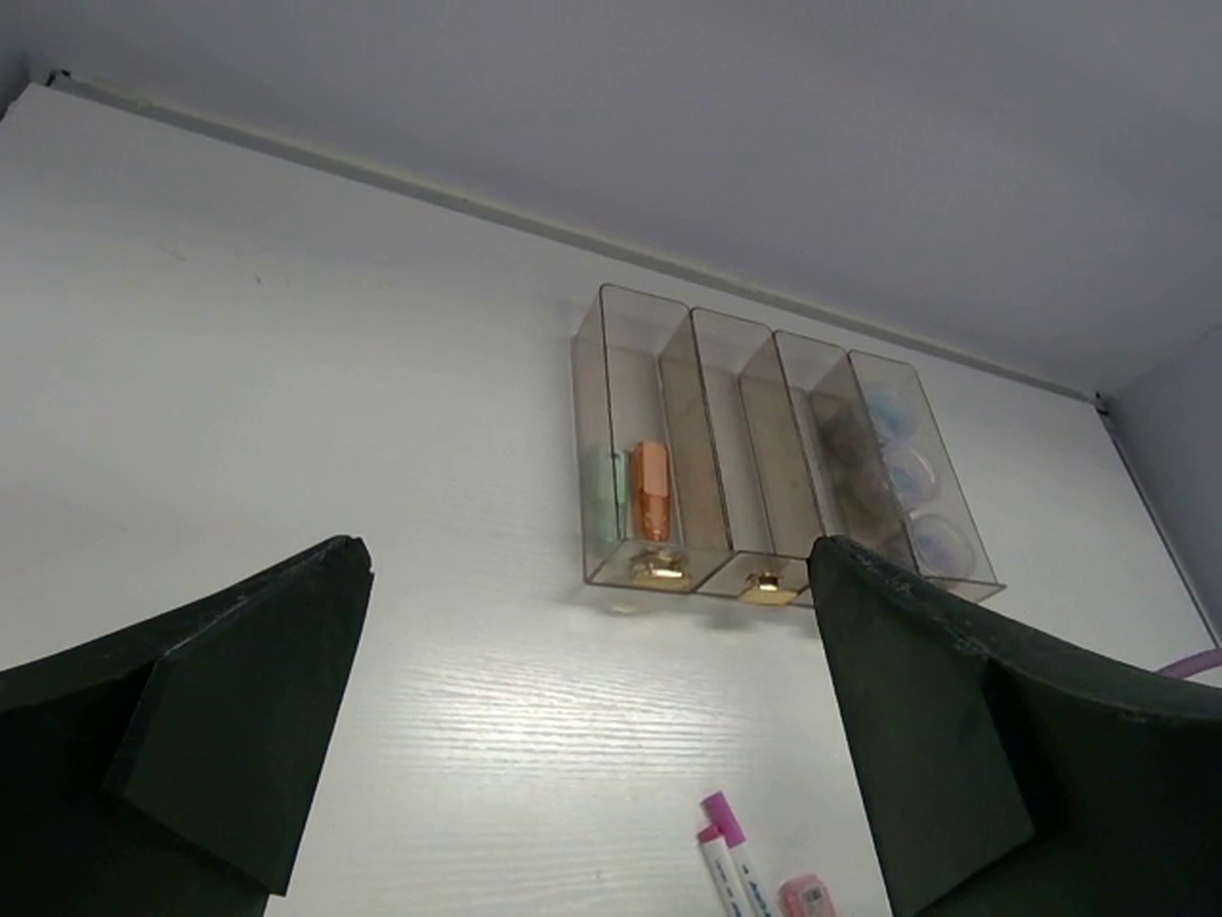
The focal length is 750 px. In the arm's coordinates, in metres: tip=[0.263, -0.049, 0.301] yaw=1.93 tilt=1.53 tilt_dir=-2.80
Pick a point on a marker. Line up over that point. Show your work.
Marker: at (718, 810)
Where the gripper would land: (384, 826)
Error right in the picture ≈ 0.188 m
Error up in the picture ≈ 0.021 m
Picture right, in the arm's axes = (cos(yaw), sin(yaw)) = (cos(1.93), sin(1.93)) = (-0.352, 0.936)
Picture up, in the arm's axes = (-sin(yaw), cos(yaw)) = (-0.936, -0.352)
Move = error right × picture right + error up × picture up = 0.188 × (-0.352, 0.936) + 0.021 × (-0.936, -0.352) = (-0.086, 0.169) m
New position = tip + move = (0.263, -0.049) + (-0.086, 0.169) = (0.177, 0.120) m
Length of the move = √((-0.086)² + 0.169²) = 0.190 m
Lined up before moving (within 0.02 m)? 0.190 ≥ 0.02, so no
